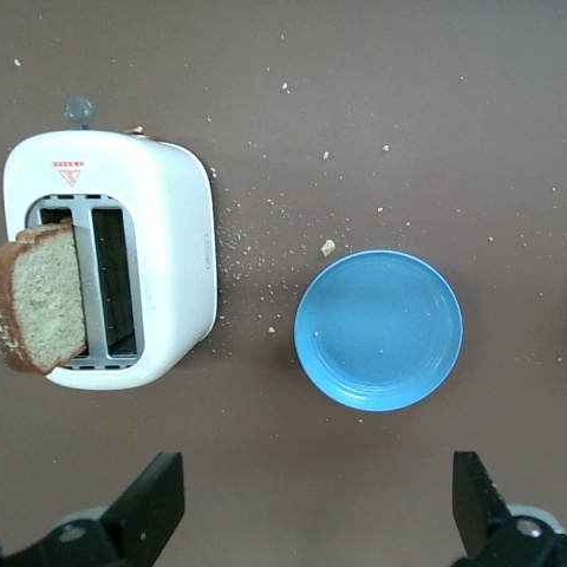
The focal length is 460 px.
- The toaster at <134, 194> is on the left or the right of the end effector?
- Left, no doubt.
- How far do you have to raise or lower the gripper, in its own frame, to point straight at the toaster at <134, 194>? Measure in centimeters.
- Go 12.0 cm up.
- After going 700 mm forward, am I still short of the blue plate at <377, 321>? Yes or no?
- no
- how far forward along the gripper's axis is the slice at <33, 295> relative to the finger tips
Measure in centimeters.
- Approx. 16.6 cm.
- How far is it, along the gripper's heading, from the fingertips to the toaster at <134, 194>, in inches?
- 8.3 in from the fingertips.
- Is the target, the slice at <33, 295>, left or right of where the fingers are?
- Left, no doubt.
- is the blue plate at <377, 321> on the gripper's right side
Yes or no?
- yes
